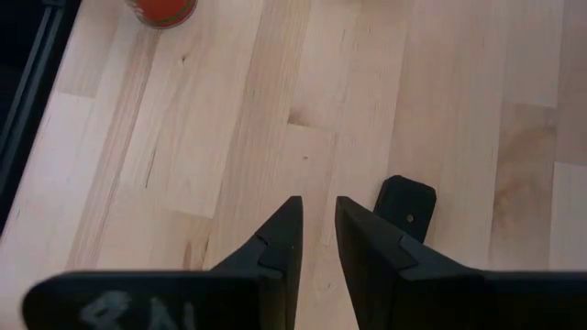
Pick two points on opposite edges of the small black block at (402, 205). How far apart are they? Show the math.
Actual span ≈ 4.2 cm
Endpoints: (378, 197), (431, 216)
Apparent span = sqrt((431 - 378)^2 + (216 - 197)^2) = 56 px
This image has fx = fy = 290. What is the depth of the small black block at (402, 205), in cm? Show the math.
Distance = focal length * actual span / apparent span = 290 * 4.2 / 56 = 21.8 cm
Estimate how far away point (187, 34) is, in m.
0.290
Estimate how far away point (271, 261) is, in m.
0.061
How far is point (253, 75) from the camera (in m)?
0.280
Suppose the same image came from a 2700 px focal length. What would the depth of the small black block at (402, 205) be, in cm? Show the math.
Distance = focal length * actual span / apparent span = 2700 * 4.2 / 56 = 202.5 cm
